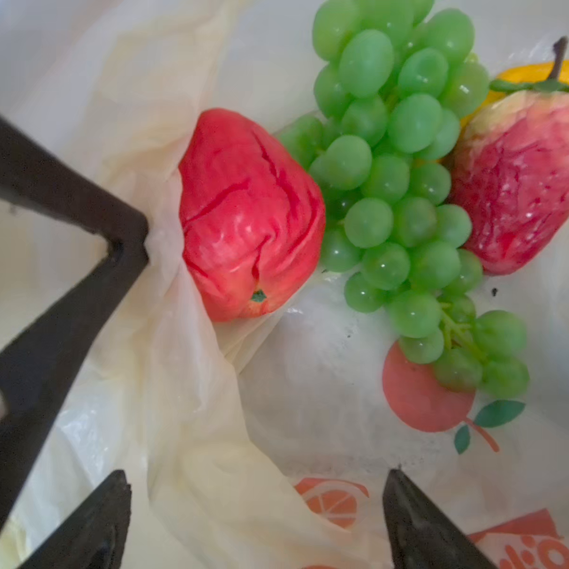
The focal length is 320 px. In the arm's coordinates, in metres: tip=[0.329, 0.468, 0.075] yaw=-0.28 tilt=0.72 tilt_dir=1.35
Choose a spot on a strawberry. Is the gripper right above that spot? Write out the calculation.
Strawberry: at (527, 181)
Where the gripper would land: (254, 455)
Offset right in the image ≈ 0.108 m
Offset up in the image ≈ 0.100 m
Image right, in the arm's axes = (cos(yaw), sin(yaw)) = (cos(-0.28), sin(-0.28)) = (0.961, -0.276)
Image up, in the arm's axes = (-sin(yaw), cos(yaw)) = (0.276, 0.961)
Move = offset right * image right + offset up * image up = 0.108 * (0.961, -0.276) + 0.100 * (0.276, 0.961) = (0.131, 0.066) m
Goal = tip + move = (0.329, 0.468) + (0.131, 0.066) = (0.460, 0.534) m
Length of the move = sqrt(0.131^2 + 0.066^2) = 0.147 m
Lined up (within 0.02 m)? 0.147 >= 0.02, so no
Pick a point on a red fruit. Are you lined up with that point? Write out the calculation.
Red fruit: at (246, 211)
Where the gripper would land: (254, 455)
Offset right in the image ≈ -0.001 m
Offset up in the image ≈ 0.075 m
Image right, in the arm's axes = (cos(yaw), sin(yaw)) = (cos(-0.28), sin(-0.28)) = (0.961, -0.276)
Image up, in the arm's axes = (-sin(yaw), cos(yaw)) = (0.276, 0.961)
Move = offset right * image right + offset up * image up = -0.001 * (0.961, -0.276) + 0.075 * (0.276, 0.961) = (0.020, 0.072) m
Goal = tip + move = (0.329, 0.468) + (0.020, 0.072) = (0.349, 0.540) m
Length of the move = sqrt(0.020^2 + 0.072^2) = 0.075 m
Lined up (within 0.02 m)? 0.075 >= 0.02, so no
